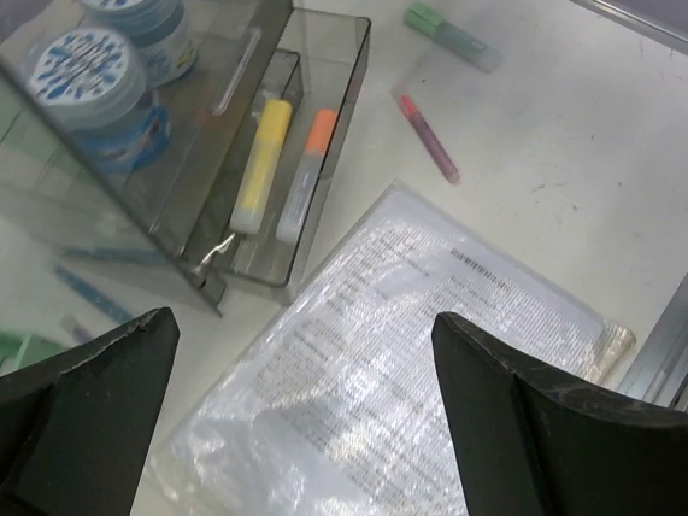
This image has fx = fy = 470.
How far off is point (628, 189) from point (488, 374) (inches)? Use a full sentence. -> Point (488, 374) and point (628, 189) sit about 16.9 in from each other.
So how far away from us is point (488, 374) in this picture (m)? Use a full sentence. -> From the lens, point (488, 374) is about 0.102 m away.
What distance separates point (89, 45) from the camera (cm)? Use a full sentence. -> In this image, the depth of point (89, 45) is roughly 28.2 cm.
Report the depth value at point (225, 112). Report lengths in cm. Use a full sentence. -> The z-distance from the camera to point (225, 112) is 31.4 cm.
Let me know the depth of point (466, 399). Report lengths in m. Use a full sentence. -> From the viewpoint of this photo, point (466, 399) is 0.116 m away.
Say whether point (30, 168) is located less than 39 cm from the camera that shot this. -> Yes.
